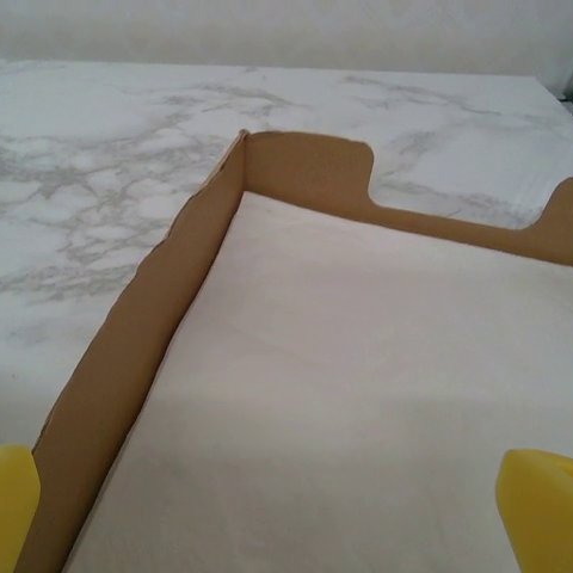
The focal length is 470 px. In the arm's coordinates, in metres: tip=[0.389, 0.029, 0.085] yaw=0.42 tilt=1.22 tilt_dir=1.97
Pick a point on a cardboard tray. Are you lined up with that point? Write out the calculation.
Cardboard tray: pixel (140, 324)
Going straight down, the gripper lands at: (259, 564)
Gap right in the image: about -0.043 m
Gap up in the image: about 0.067 m
Image right, in the arm's axes = (cos(yaw), sin(yaw)) = (cos(0.42), sin(0.42)) = (0.913, 0.408)
Image up, in the arm's axes = (-sin(yaw), cos(yaw)) = (-0.408, 0.913)
Move = gap right * image right + gap up * image up = -0.043 * (0.913, 0.408) + 0.067 * (-0.408, 0.913) = (-0.067, 0.044) m
New position = tip + move = (0.389, 0.029) + (-0.067, 0.044) = (0.322, 0.073) m
Length of the move = sqrt((-0.067)^2 + 0.044^2) = 0.080 m
Lined up (within 0.02 m)? 0.080 >= 0.02, so no
